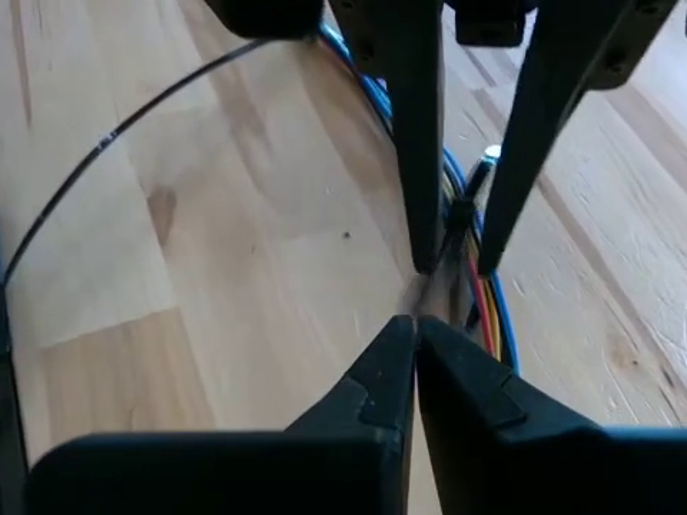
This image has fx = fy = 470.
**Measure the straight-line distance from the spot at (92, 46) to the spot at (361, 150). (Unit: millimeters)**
About 141 mm

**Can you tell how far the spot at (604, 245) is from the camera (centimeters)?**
About 21.8 cm

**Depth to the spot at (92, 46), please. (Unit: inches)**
About 9.2 in

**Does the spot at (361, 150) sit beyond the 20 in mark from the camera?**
No

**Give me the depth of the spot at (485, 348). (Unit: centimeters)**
About 18.4 cm

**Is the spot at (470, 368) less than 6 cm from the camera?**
No

